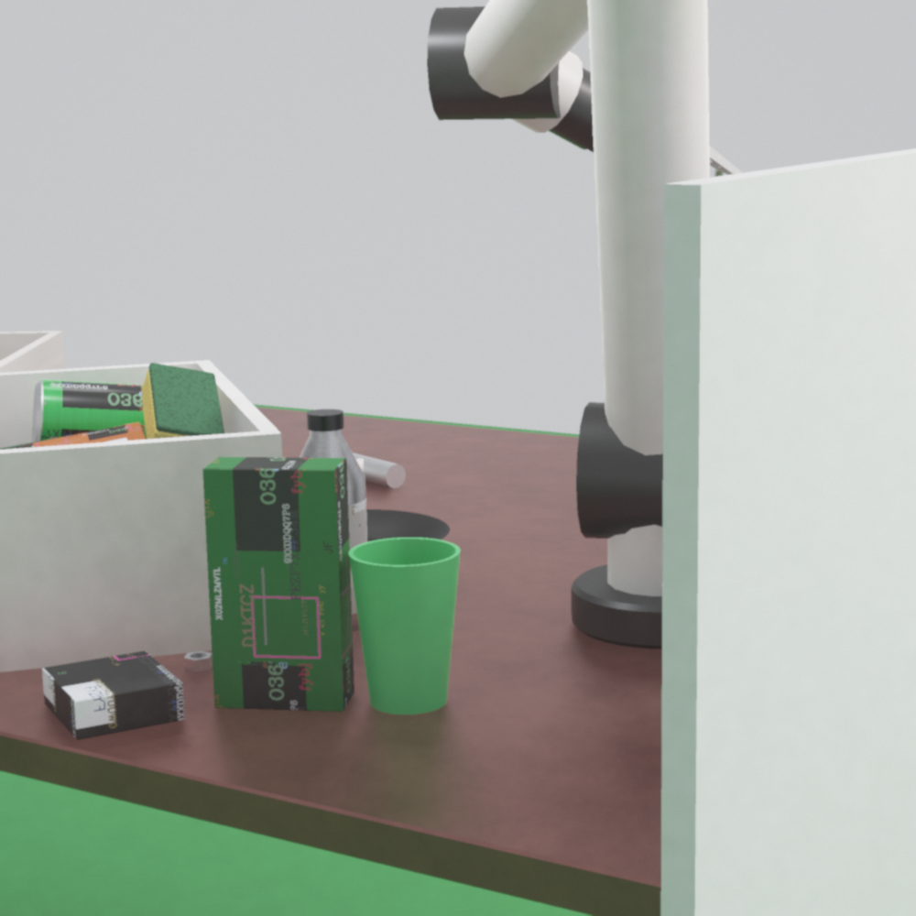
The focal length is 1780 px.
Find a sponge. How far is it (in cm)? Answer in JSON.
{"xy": [180, 402], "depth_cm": 152.6}
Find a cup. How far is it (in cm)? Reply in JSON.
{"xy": [406, 620], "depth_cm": 123.0}
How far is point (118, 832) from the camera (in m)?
3.04
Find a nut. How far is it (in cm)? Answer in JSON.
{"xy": [198, 661], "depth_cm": 135.0}
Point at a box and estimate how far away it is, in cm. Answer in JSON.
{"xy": [279, 583], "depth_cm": 124.6}
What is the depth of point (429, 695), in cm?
125.3
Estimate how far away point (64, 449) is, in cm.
134.2
